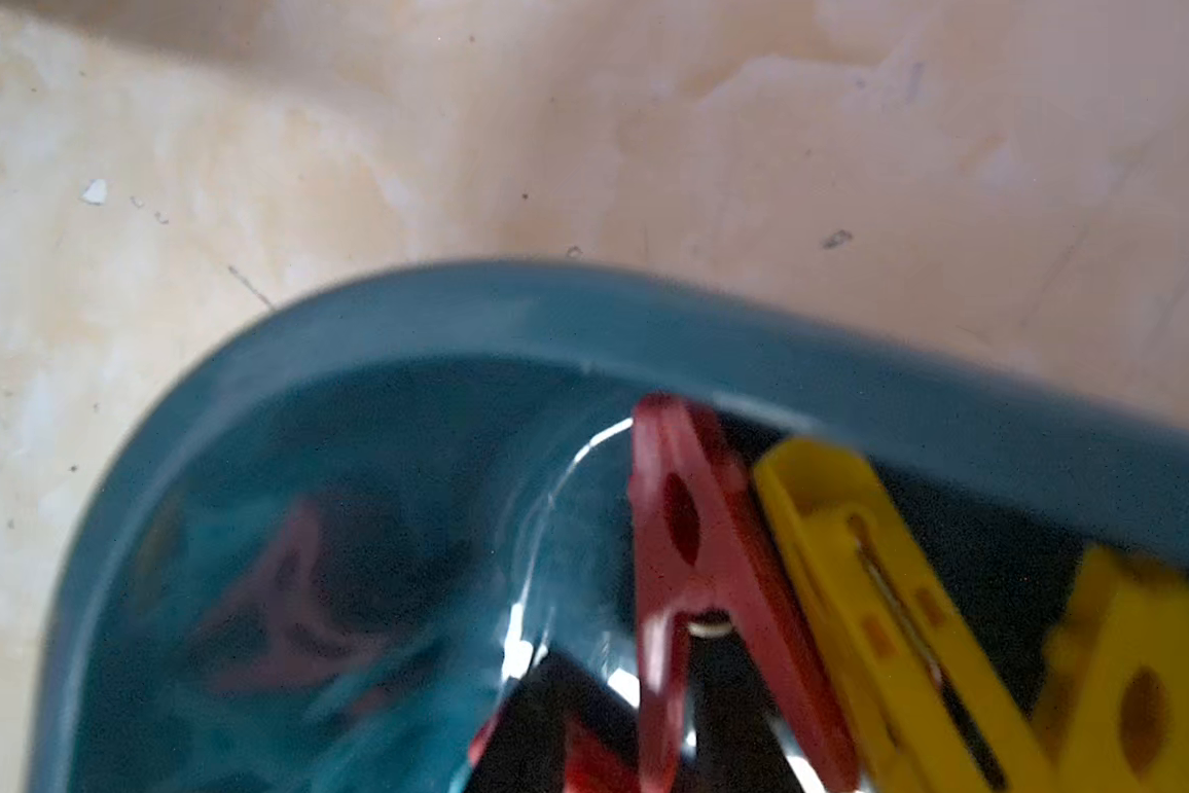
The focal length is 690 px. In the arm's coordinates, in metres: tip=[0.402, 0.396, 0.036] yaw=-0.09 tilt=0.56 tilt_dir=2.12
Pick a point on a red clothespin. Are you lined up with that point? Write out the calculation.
Red clothespin: at (685, 526)
Spot straight below the gripper: (665, 718)
Gap right in the picture ≈ 0.004 m
Gap up in the picture ≈ 0.027 m
Picture right, in the arm's axes = (cos(yaw), sin(yaw)) = (cos(-0.09), sin(-0.09)) = (0.996, -0.090)
Picture up, in the arm's axes = (-sin(yaw), cos(yaw)) = (0.090, 0.996)
Move = gap right × picture right + gap up × picture up = 0.004 × (0.996, -0.090) + 0.027 × (0.090, 0.996) = (0.006, 0.027) m
New position = tip + move = (0.402, 0.396) + (0.006, 0.027) = (0.408, 0.423) m
Length of the move = √(0.006² + 0.027²) = 0.028 m
Lined up (within 0.02 m)? 0.028 ≥ 0.02, so no
